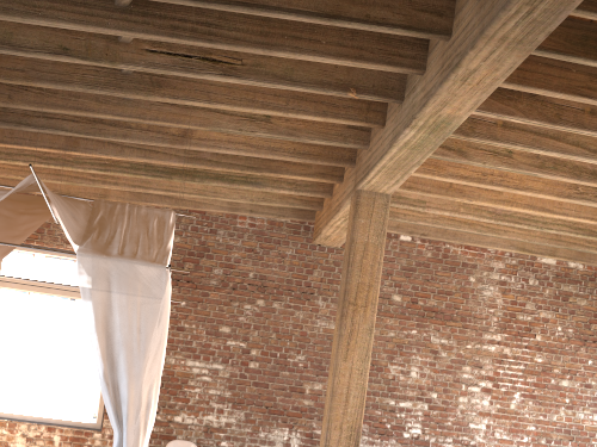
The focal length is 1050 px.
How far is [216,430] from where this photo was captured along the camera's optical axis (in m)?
10.8

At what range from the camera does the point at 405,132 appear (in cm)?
719

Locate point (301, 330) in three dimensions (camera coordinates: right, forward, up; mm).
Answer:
(30, 11154, -1131)

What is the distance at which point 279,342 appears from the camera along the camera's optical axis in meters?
11.1

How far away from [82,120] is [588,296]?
5.93 meters

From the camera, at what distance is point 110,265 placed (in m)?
7.49

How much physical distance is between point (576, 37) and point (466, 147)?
234 centimetres

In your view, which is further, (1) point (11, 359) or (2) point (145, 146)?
(1) point (11, 359)

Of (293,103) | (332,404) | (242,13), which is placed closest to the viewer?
(242,13)

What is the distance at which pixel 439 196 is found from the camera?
9724 mm

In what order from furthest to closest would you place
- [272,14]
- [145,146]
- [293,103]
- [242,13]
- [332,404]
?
[145,146] → [332,404] → [293,103] → [242,13] → [272,14]

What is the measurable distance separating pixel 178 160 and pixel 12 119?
56.8 inches

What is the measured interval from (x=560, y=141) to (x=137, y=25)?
334 cm

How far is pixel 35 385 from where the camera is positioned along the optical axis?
10.8 metres

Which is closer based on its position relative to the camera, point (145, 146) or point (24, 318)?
point (145, 146)

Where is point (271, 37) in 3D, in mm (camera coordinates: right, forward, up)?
(-164, 6683, 1112)

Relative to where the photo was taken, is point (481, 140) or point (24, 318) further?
point (24, 318)

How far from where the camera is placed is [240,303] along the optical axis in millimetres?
11124

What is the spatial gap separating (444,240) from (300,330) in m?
1.87

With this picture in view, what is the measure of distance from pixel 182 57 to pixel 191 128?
1.23 m

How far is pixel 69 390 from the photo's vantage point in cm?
1080

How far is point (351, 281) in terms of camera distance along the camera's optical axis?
8.62 metres

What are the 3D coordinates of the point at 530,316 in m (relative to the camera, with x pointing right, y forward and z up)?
(2.56, 11.52, -1.01)
